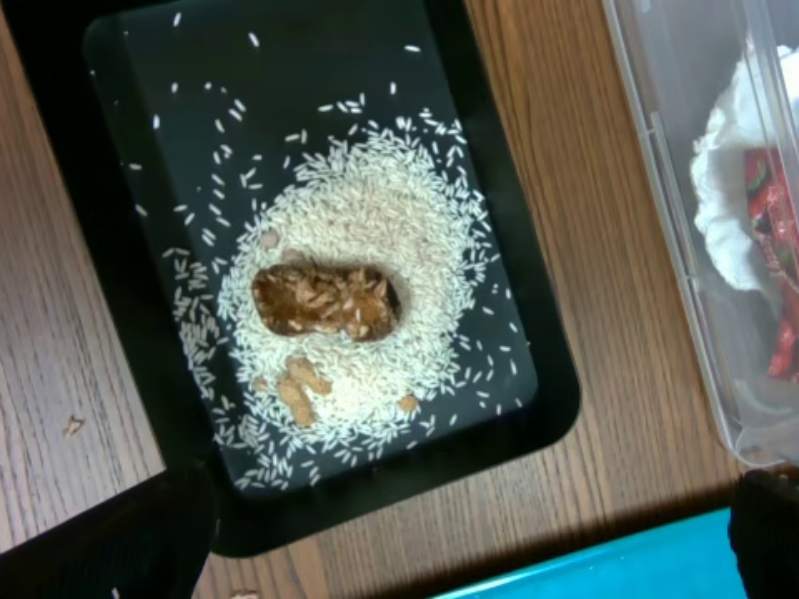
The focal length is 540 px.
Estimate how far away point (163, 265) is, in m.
0.262
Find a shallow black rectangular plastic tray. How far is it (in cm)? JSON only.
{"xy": [268, 518], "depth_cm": 26.6}
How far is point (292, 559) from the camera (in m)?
0.278
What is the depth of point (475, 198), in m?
0.288
